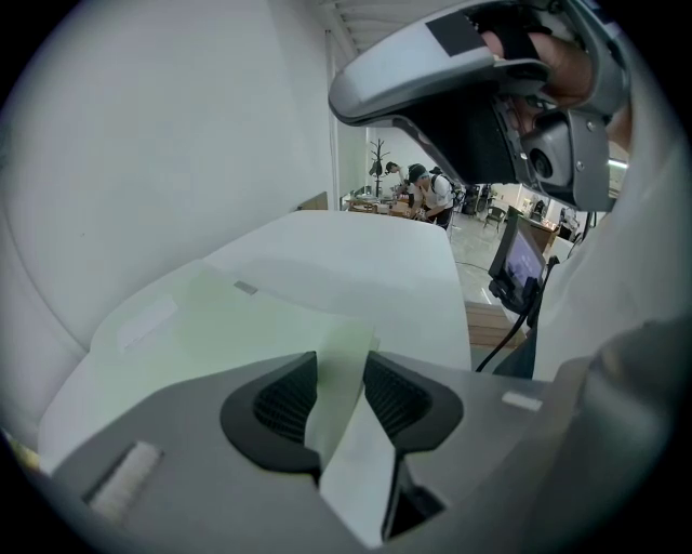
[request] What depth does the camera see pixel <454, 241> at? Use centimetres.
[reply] Maybe 264.4 centimetres.
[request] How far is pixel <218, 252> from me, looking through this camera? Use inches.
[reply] Approximately 15.5 inches.
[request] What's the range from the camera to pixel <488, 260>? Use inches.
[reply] Maybe 84.2 inches.
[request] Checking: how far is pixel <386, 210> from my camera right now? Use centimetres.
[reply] Pixel <386, 210> sits about 327.4 centimetres away.
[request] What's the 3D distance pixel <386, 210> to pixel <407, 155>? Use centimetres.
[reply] Approximately 213.2 centimetres.
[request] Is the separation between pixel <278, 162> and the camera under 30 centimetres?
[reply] no
